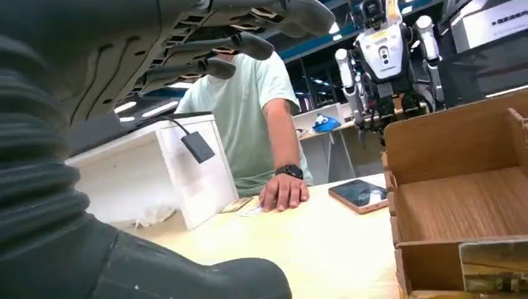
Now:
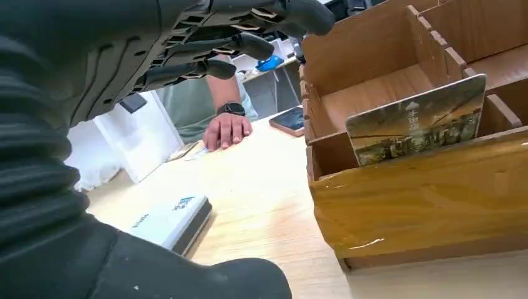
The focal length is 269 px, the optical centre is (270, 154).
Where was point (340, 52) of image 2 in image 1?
[425, 144]
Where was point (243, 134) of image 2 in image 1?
[300, 199]
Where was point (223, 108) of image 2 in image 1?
[283, 169]
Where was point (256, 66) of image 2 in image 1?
[313, 127]
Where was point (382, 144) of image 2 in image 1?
[501, 275]
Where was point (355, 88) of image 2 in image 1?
[440, 182]
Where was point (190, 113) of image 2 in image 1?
[249, 165]
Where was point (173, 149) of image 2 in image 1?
[228, 200]
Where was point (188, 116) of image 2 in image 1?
[246, 168]
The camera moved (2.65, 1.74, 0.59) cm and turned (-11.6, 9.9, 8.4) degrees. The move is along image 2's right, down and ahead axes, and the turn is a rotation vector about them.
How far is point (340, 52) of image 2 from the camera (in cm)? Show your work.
Same point in image 1: (425, 144)
Lens distortion: small
Without the rotation = (425, 144) rotated by (11.6, -9.9, -8.4) degrees = (366, 73)
Parallax in x = 366 - 340 = 26 px
Pixels from centre = 366 - 270 = 96 px
Depth = (focal length * move right - pixels from centre * move ahead) / parallax = (269 * 2.65 - 96 * 0.59) / 26 = (712.85 - 56.64) / 26 = 656.21 / 26 = 25.2 cm
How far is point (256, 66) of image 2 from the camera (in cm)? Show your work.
Same point in image 1: (313, 127)
Lens distortion: small
Without the rotation = (313, 127) rotated by (11.6, -9.9, -8.4) degrees = (258, 68)
Parallax in x = 258 - 256 = 2 px, too small to triangulate
Depth ~ 241.2 cm
